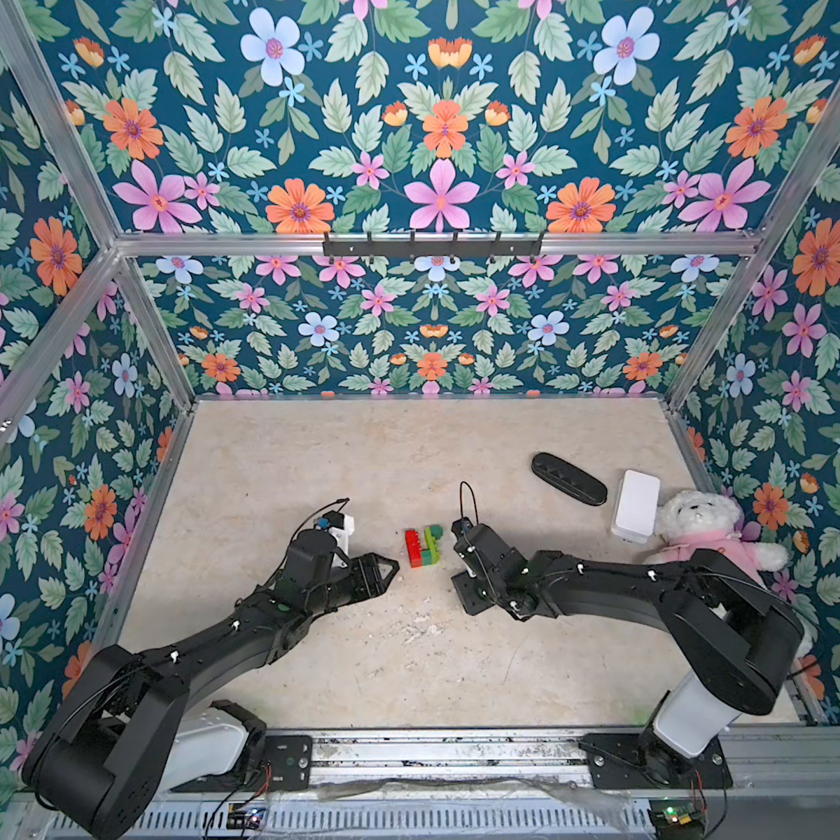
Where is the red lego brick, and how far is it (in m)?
(413, 544), 0.955 m
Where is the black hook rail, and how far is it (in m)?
(370, 248), 0.937 m
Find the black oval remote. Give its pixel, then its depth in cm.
(556, 473), 104.5 cm
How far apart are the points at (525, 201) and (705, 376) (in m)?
0.59
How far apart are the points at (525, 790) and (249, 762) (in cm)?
38.8
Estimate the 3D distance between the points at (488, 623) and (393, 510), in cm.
28.4
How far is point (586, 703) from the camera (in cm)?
80.9
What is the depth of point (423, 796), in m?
0.73
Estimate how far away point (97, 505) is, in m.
0.94
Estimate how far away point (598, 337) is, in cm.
113.8
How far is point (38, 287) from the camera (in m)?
0.79
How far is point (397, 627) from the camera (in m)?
0.88
